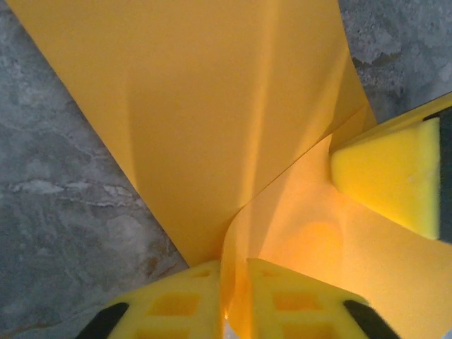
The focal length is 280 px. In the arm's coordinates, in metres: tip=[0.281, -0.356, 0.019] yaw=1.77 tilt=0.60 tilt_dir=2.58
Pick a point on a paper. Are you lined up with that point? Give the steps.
Paper: pixel (212, 106)
Going straight down, the gripper lands at: (233, 274)
Gap right in the picture ≈ -0.007 m
Gap up in the picture ≈ 0.056 m
Picture right, in the arm's axes = (cos(yaw), sin(yaw)) = (cos(1.77), sin(1.77)) = (-0.198, 0.980)
Picture up, in the arm's axes = (-sin(yaw), cos(yaw)) = (-0.980, -0.198)
Move = gap right × picture right + gap up × picture up = -0.007 × (-0.198, 0.980) + 0.056 × (-0.980, -0.198) = (-0.053, -0.018) m
Goal = tip + move = (0.281, -0.356) + (-0.053, -0.018) = (0.228, -0.374) m
Length of the move = √((-0.053)² + (-0.018)²) = 0.056 m
Lined up (within 0.02 m)? 0.056 ≥ 0.02, so no
